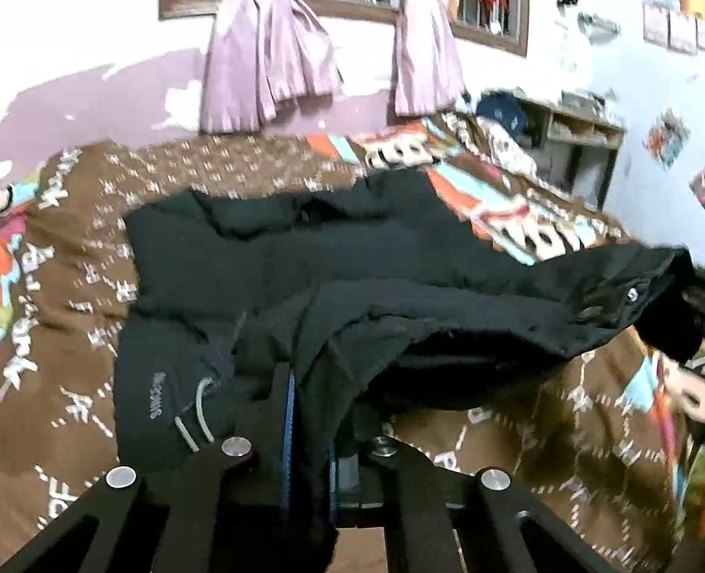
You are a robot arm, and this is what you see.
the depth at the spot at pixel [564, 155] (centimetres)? 221.7 centimetres
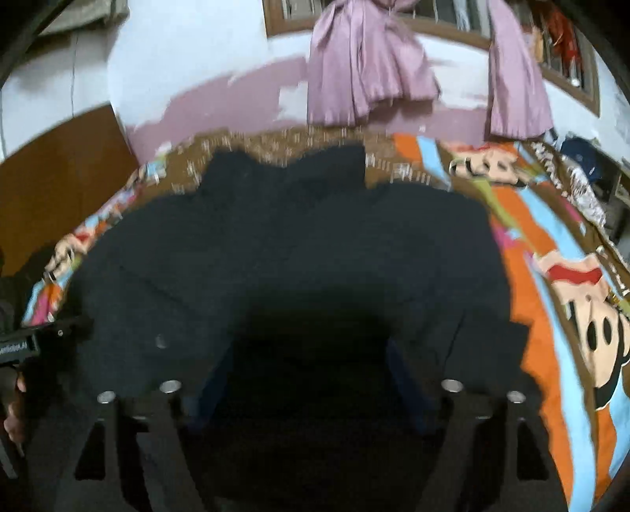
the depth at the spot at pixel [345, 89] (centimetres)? 66.1 centimetres
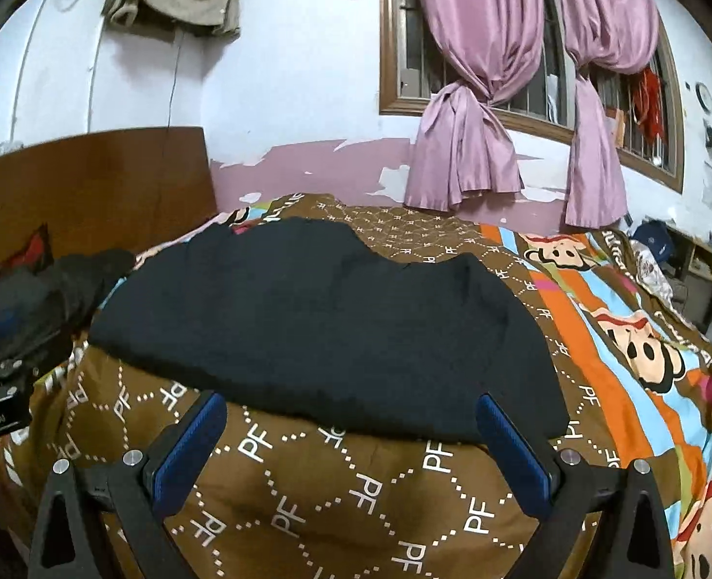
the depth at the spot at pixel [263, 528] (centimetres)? 17.8 centimetres
